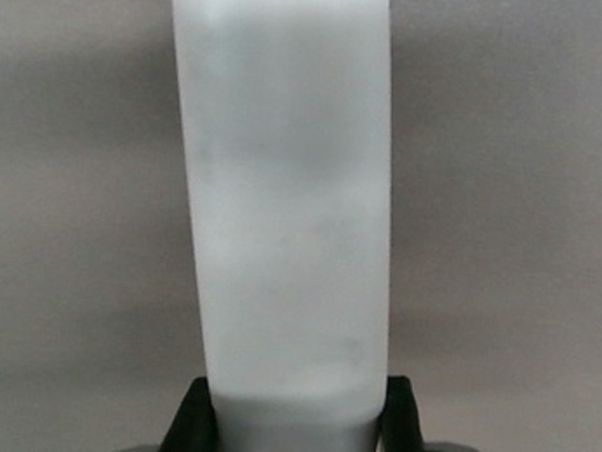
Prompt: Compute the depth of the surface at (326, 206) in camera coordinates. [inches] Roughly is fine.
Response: 5 inches from the camera.

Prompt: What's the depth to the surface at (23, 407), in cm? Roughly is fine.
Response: Close to 23 centimetres.

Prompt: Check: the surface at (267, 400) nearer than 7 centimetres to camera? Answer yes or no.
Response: No

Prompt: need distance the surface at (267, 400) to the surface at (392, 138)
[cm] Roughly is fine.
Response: ~8 centimetres

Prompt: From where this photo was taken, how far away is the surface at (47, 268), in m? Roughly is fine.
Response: The depth is 0.21 metres.

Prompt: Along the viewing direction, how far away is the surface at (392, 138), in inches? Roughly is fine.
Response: That's 7 inches.

